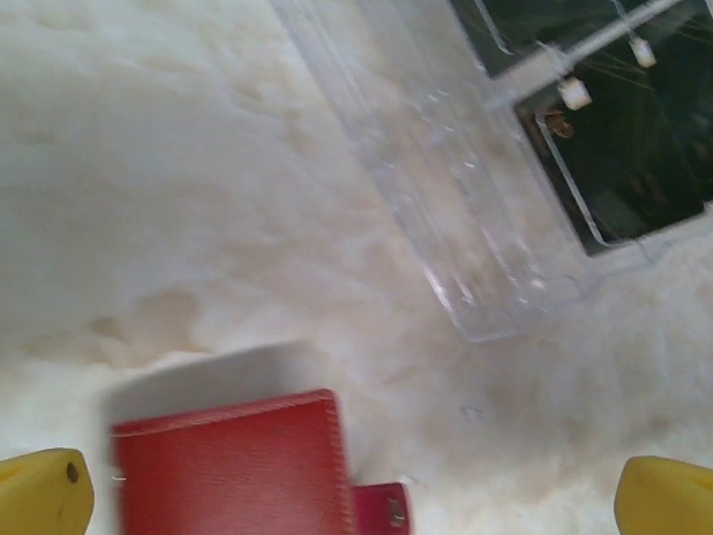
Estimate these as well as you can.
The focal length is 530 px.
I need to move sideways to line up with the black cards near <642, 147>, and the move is 0.13 metres right.
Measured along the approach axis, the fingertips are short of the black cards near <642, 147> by 0.17 metres.
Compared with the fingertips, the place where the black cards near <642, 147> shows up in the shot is higher.
